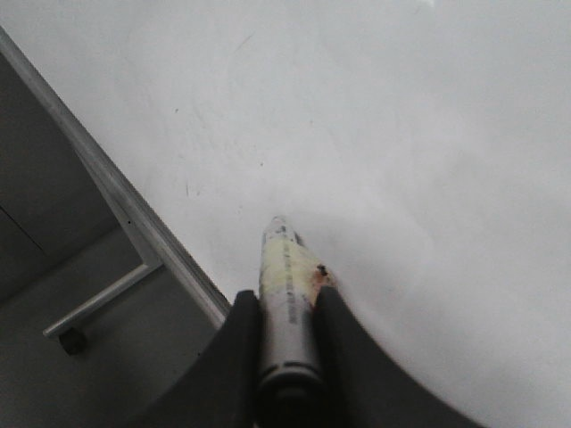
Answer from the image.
Give me the range from the camera to pixel <183, 26>.
around 23.9 centimeters

How far does the camera sit from pixel <48, 86>?
around 36.5 centimeters

Range to pixel <94, 294>?
around 121.8 centimeters

Tell which is farther away: pixel <287, 150> or pixel <535, 412>.
pixel <287, 150>

Report the depth value at pixel <264, 188>.
around 21.8 centimeters

What's the z-distance of pixel <29, 204> from the camera?
around 96.8 centimeters

